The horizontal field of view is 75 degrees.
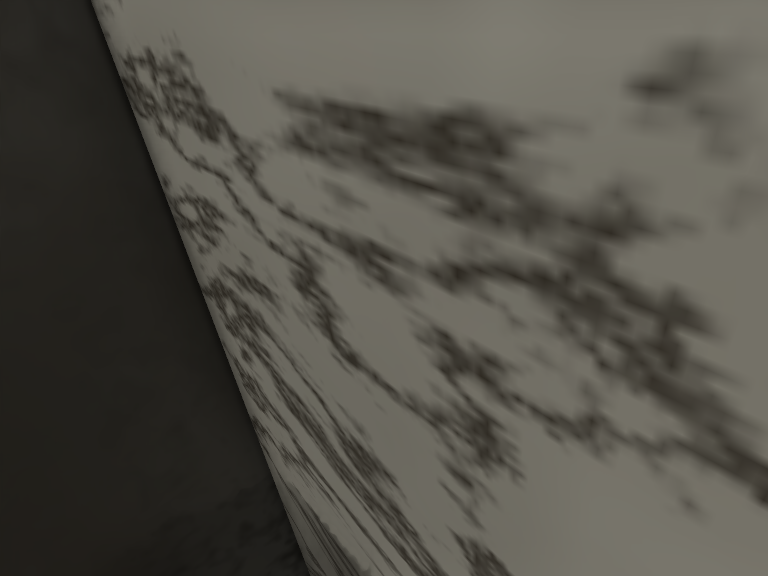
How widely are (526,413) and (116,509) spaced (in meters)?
0.407

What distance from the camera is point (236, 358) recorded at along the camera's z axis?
409 millimetres

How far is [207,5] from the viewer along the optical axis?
0.183 metres

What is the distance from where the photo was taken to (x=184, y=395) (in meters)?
0.421

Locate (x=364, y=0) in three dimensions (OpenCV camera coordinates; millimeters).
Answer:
(-5, -70, 122)

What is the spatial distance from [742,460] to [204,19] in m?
0.214

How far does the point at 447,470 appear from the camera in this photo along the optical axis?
0.203 meters

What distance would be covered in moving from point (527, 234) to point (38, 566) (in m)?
0.468

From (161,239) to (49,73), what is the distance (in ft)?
0.391

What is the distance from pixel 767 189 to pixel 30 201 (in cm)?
35.3

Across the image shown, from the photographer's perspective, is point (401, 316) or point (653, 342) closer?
point (653, 342)

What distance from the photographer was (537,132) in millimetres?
102

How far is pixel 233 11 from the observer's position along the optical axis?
0.171 metres

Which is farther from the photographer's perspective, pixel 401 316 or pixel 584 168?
pixel 401 316

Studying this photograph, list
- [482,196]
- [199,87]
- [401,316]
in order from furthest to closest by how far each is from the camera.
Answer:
[199,87], [401,316], [482,196]

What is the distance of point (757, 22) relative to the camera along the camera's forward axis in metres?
0.068

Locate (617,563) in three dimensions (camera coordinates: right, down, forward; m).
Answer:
(0.067, 0.079, 0.145)

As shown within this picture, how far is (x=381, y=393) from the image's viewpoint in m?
0.219

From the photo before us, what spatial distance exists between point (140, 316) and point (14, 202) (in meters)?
0.111

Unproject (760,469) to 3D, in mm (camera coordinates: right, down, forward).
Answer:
(73, 35, 97)

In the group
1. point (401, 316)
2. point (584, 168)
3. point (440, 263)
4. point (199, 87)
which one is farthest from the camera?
point (199, 87)

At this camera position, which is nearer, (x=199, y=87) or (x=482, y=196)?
(x=482, y=196)

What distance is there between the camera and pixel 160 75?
0.253 metres
